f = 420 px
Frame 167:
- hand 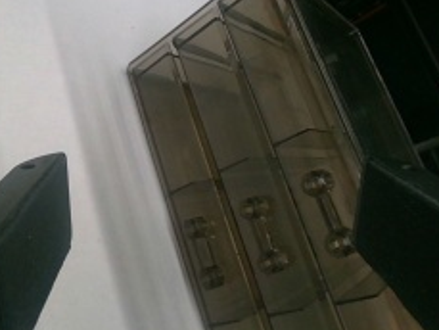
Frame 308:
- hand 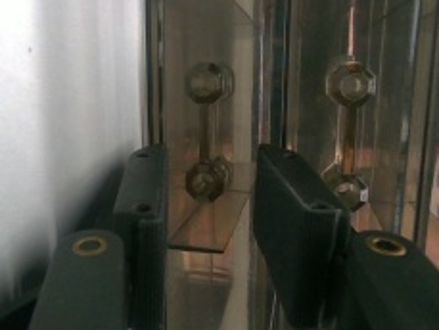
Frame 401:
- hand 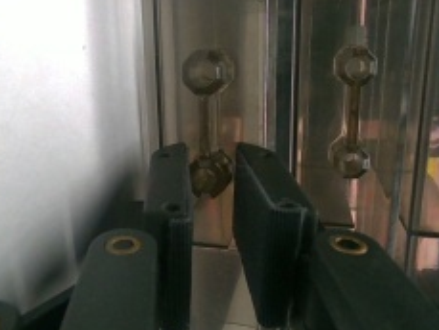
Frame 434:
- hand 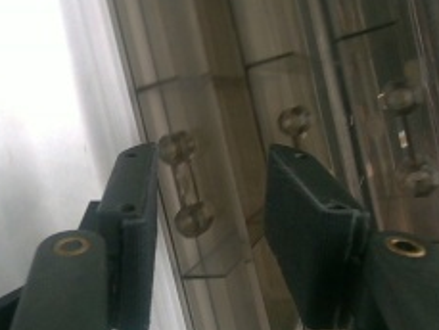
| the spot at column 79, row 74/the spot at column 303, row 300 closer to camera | The spot at column 303, row 300 |
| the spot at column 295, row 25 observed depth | 14.6 cm |
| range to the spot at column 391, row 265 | 6.5 cm |
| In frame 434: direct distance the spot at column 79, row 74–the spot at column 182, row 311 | 9.2 cm |
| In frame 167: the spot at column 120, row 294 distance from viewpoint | 18.0 cm |
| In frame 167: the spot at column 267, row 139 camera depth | 19.5 cm |
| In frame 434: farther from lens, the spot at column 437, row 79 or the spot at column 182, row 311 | The spot at column 182, row 311 |
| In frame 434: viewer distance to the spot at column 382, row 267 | 6.4 cm |
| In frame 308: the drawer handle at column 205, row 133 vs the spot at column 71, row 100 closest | The spot at column 71, row 100 |
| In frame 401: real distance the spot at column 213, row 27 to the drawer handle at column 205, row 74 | 1.0 cm |
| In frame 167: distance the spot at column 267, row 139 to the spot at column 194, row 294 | 8.9 cm |
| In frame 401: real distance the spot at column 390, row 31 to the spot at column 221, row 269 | 6.7 cm |
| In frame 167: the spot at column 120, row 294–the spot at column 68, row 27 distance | 14.2 cm |
